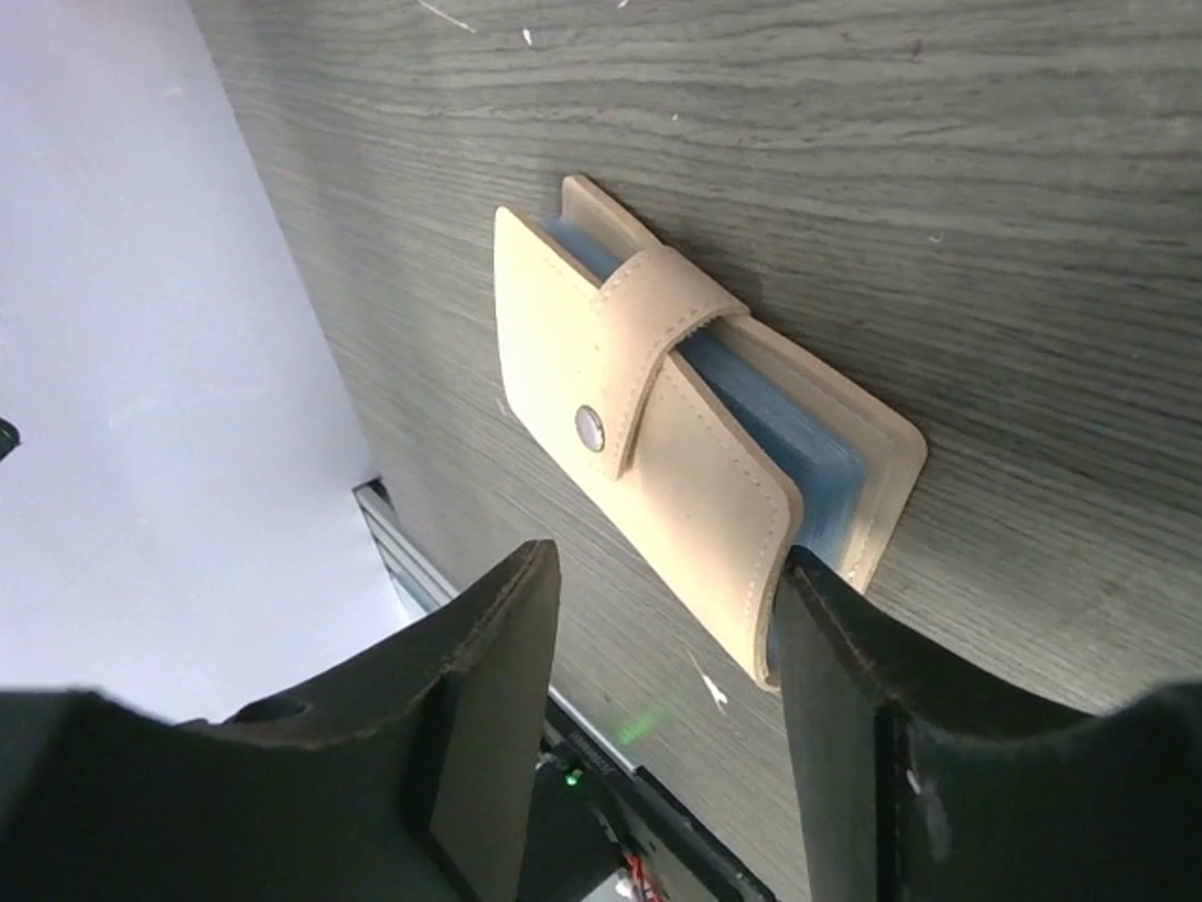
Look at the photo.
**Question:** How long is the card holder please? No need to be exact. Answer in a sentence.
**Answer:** I'd say 11 centimetres.

